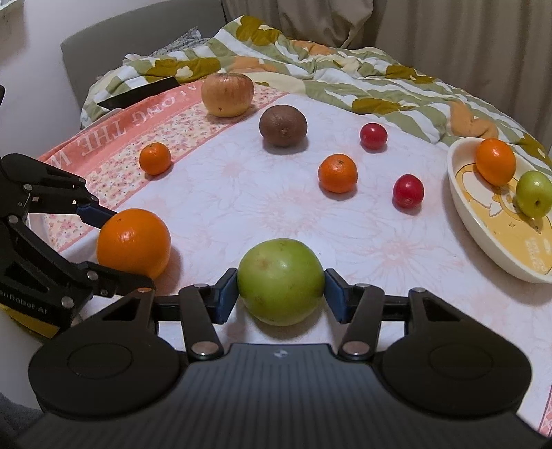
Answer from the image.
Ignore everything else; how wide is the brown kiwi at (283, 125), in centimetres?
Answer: 5.2 cm
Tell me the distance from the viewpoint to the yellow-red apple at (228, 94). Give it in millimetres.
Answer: 297 mm
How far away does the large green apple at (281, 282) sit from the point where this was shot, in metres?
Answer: 0.118 m
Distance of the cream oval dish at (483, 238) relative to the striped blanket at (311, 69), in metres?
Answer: 0.939 m
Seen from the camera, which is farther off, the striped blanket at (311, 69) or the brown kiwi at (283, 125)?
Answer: the striped blanket
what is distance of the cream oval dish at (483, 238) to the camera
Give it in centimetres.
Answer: 16.0 cm
